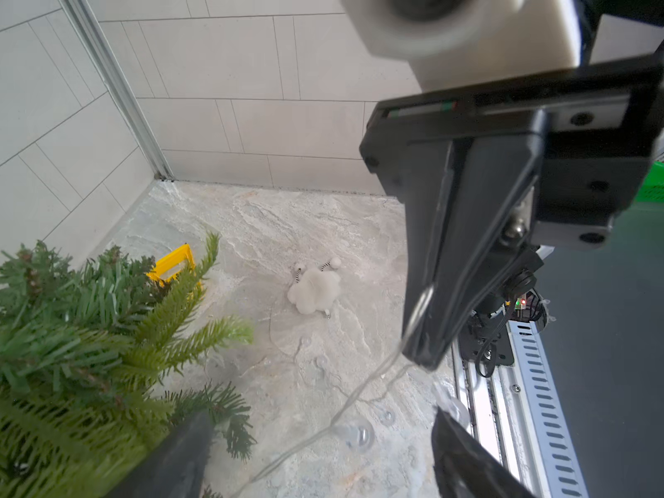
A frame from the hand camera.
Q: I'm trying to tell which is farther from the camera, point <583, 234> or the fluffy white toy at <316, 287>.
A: the fluffy white toy at <316, 287>
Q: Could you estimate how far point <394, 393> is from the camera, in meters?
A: 0.393 m
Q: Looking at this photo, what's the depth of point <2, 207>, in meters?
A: 0.433 m
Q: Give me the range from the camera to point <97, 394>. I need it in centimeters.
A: 13.3 cm
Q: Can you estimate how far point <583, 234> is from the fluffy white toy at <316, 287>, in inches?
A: 15.5 in
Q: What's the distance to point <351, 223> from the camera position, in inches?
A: 24.2 in
